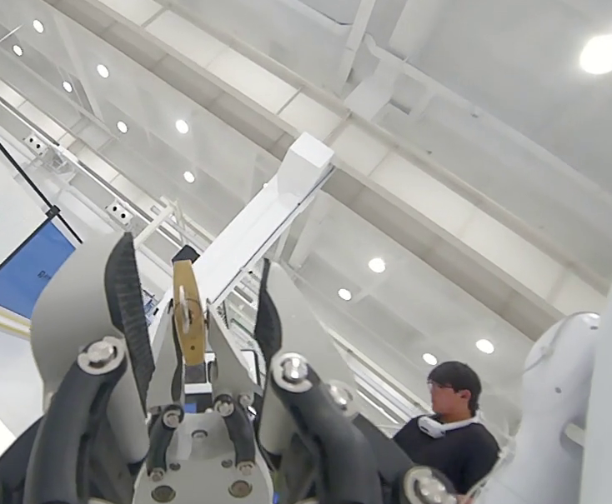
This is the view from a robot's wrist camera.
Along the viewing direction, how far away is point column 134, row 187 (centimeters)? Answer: I'd say 702 cm.
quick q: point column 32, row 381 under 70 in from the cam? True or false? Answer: false
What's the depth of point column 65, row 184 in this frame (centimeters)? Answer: Approximately 669 cm.
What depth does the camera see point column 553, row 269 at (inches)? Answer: It's about 186 in away.
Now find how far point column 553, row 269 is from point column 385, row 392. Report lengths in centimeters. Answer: That's roughly 333 cm.
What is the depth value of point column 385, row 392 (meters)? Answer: 6.91 m.
